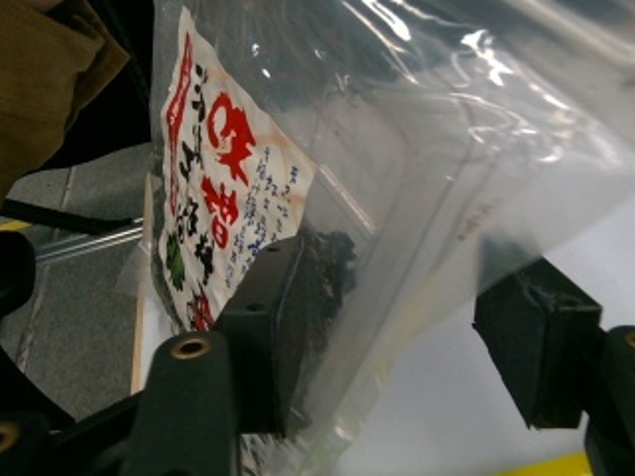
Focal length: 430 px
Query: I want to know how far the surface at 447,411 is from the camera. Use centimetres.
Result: 21.4 centimetres
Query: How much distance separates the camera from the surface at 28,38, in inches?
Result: 10.2 inches
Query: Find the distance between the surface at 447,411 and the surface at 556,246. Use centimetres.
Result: 11.4 centimetres
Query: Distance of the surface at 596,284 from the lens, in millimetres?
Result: 235 millimetres
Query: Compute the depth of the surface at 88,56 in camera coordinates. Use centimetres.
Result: 28.7 centimetres
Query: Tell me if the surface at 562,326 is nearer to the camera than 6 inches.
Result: yes
